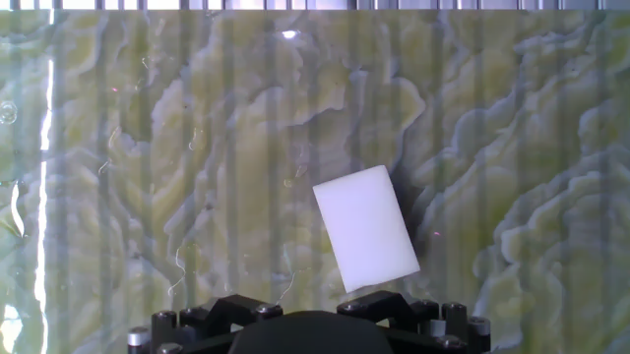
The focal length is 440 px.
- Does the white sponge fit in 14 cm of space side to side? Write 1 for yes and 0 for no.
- 1
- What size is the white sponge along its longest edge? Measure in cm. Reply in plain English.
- The true length of the white sponge, not its pixel size, is 9.8 cm.
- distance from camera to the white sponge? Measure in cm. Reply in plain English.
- The camera sees the white sponge at a depth of 39.6 cm.
